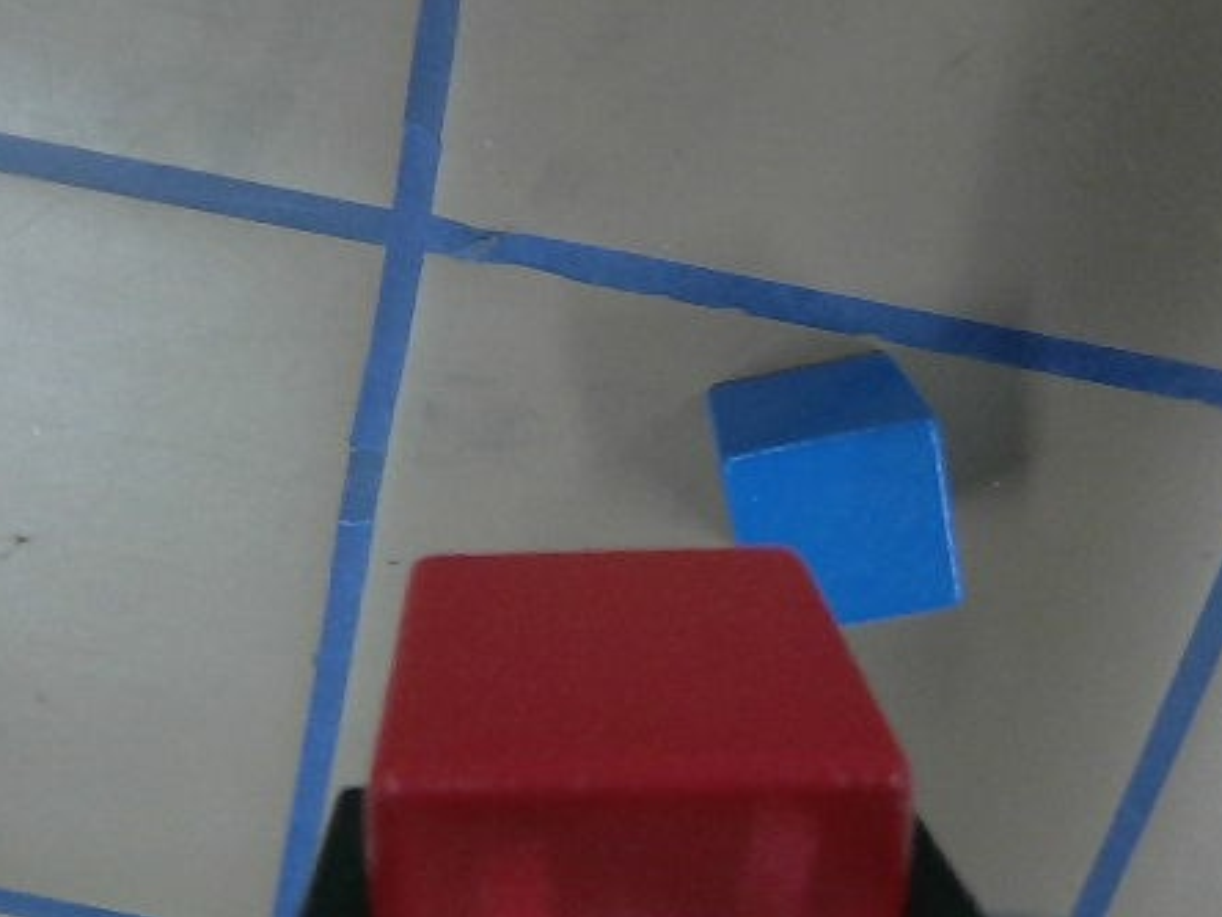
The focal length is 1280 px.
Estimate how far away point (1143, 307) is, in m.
0.32
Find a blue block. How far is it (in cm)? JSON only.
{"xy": [829, 447], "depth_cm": 28.9}
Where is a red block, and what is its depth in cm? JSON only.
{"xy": [639, 802], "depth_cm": 11.7}
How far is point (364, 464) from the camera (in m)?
0.35
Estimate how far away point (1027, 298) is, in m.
0.32
